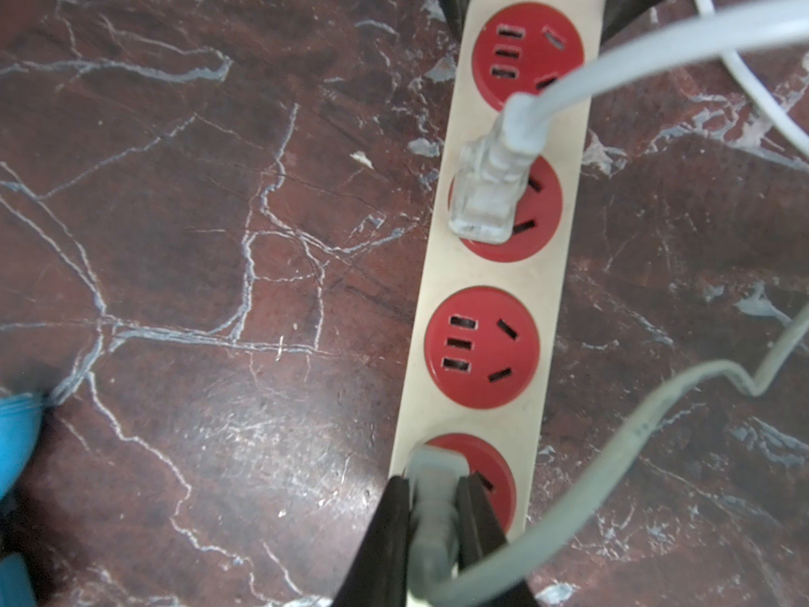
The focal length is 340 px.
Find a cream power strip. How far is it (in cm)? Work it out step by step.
Location: (479, 361)
Edge pixels: (427, 249), (564, 271)
Size in pixels = sqrt((564 - 427)^2 + (271 - 249)^2) = 139 px
True size ≈ 4.6 cm
Depth = focal length * true size / size in pixels = 340 * 4.6 / 139 = 11.3 cm
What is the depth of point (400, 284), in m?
0.14
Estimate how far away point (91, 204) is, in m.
0.14
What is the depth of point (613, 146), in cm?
14.6
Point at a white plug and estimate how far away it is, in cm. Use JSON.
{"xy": [499, 157], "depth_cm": 7.9}
